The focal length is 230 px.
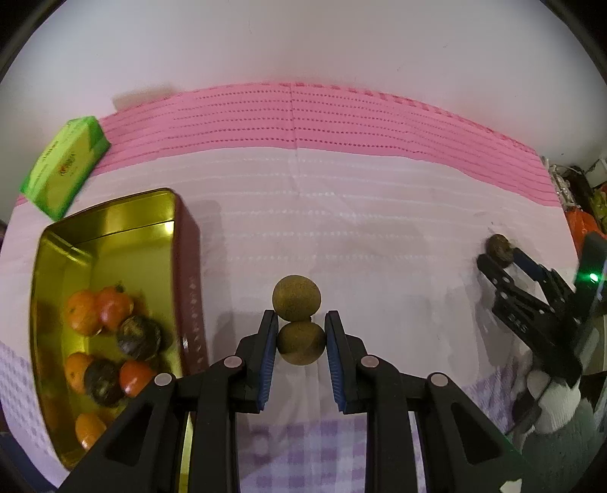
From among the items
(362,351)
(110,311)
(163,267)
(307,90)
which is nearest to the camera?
(362,351)

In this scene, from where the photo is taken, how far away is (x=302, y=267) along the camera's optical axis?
0.18m

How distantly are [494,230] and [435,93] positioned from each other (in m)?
0.24

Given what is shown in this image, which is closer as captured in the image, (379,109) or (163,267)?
(163,267)

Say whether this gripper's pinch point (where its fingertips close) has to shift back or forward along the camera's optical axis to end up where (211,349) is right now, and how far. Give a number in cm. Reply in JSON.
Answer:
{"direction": "forward", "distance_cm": 2.0}

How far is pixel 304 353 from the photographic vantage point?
4.39 inches

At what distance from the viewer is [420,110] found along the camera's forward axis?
0.28 metres

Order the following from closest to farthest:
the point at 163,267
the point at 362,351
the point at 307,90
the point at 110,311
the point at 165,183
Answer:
the point at 362,351 < the point at 110,311 < the point at 163,267 < the point at 165,183 < the point at 307,90

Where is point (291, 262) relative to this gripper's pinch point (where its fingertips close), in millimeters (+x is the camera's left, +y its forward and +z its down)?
(8, 48, -31)

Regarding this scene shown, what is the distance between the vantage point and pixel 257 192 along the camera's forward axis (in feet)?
0.65

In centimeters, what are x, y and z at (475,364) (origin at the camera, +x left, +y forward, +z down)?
(-16.3, 15.8, 10.1)

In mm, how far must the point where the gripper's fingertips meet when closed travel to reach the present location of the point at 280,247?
69

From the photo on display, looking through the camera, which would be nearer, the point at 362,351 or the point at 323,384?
the point at 362,351

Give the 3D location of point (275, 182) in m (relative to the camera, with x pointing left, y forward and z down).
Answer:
(0.024, 0.203, -0.068)

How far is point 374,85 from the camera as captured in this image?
0.888ft

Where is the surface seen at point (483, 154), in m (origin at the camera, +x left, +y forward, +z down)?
(-0.293, 0.266, -0.166)

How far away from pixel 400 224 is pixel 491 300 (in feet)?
0.43

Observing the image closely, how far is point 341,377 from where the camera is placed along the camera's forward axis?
0.07 m

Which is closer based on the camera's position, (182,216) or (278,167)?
(182,216)

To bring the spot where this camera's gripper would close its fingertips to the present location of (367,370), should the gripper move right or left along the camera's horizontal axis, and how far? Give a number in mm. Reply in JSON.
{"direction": "right", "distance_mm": 23}

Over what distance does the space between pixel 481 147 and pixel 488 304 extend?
0.27 metres

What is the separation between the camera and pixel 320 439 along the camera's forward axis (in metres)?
0.13

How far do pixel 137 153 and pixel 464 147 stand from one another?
453 millimetres

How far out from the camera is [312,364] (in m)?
0.15

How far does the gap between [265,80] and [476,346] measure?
414mm

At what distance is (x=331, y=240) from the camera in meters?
0.19

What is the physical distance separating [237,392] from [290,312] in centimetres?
5.7
